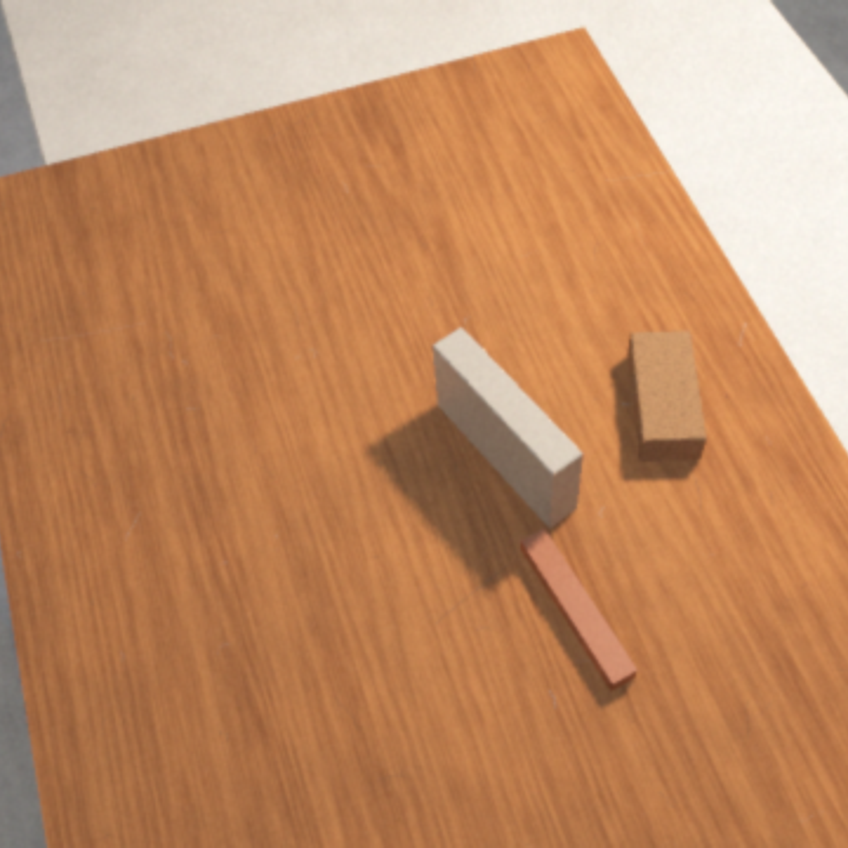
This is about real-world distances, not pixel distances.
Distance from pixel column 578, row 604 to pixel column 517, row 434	0.09 metres
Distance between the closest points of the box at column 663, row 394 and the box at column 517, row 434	0.04 metres
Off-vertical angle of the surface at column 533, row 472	1 deg
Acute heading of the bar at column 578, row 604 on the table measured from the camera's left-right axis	62 deg
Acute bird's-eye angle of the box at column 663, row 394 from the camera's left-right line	90 deg
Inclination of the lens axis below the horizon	58 deg
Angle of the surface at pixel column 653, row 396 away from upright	89 deg
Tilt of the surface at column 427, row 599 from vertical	90 deg
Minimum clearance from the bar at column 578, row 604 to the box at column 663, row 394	0.07 metres
